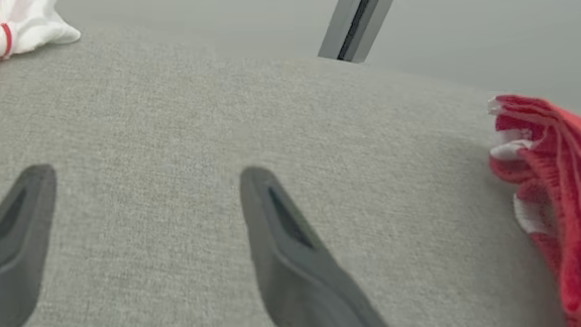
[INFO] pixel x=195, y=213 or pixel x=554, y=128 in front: Pixel x=195, y=213.
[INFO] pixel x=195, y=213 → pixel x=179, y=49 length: 173 millimetres.
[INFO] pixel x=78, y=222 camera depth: 186 millimetres.
